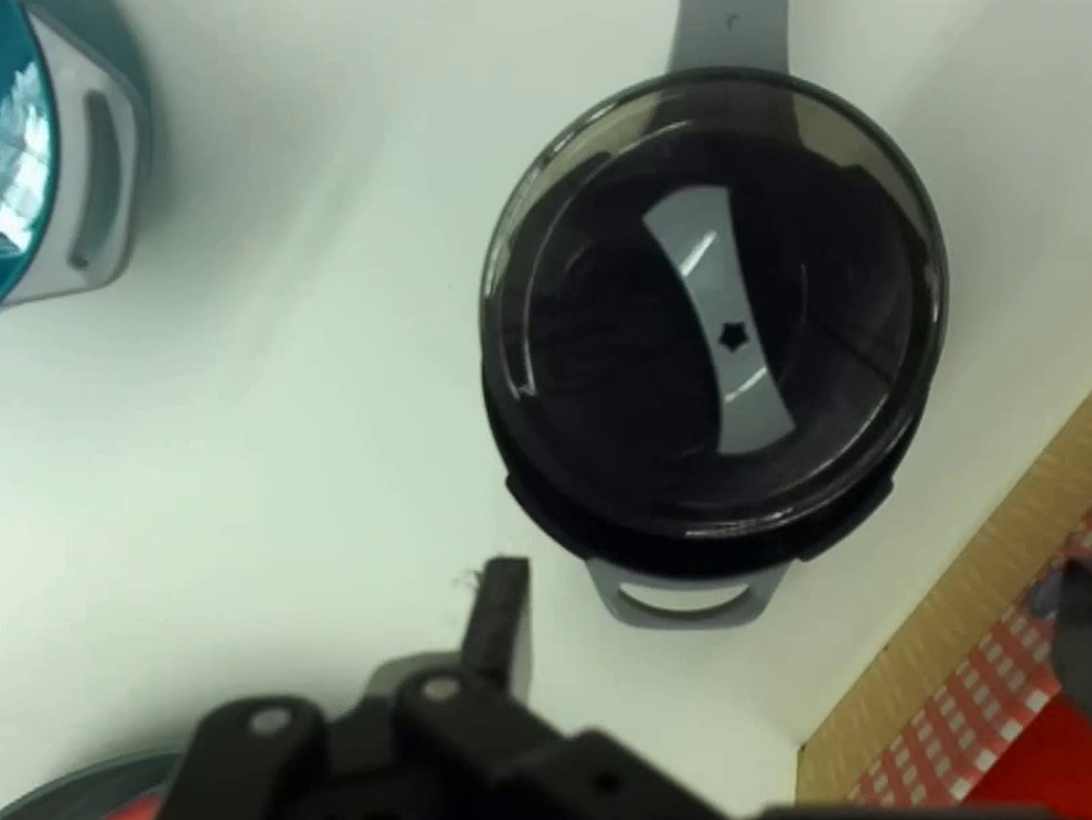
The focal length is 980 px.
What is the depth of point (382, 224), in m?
0.302
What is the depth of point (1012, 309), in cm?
32.8
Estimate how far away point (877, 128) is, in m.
0.227
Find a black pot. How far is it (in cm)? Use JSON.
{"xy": [698, 554], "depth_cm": 25.7}
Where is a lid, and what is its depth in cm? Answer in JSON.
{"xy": [599, 369], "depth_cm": 23.3}
